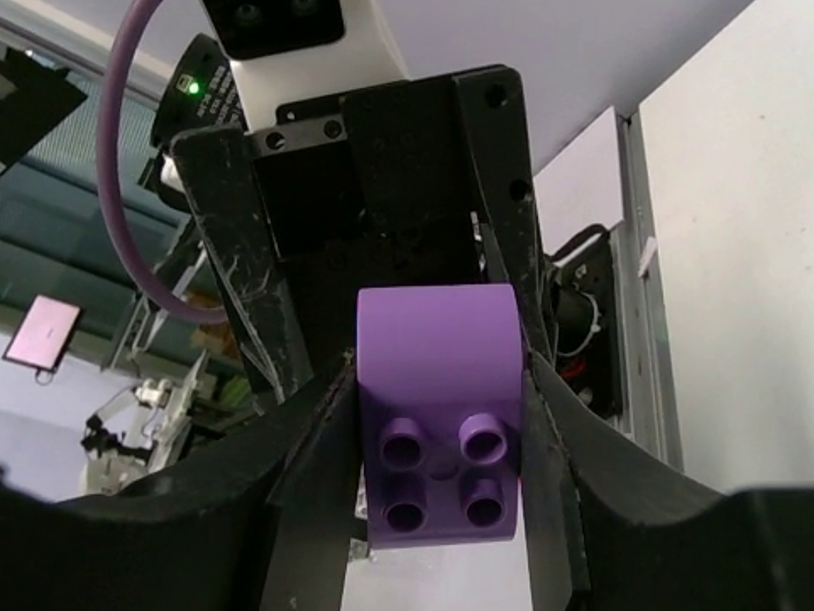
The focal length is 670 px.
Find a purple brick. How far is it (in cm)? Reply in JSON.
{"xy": [437, 346], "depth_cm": 12.8}
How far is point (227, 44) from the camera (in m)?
0.217
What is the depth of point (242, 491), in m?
0.070
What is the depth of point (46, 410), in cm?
361.3
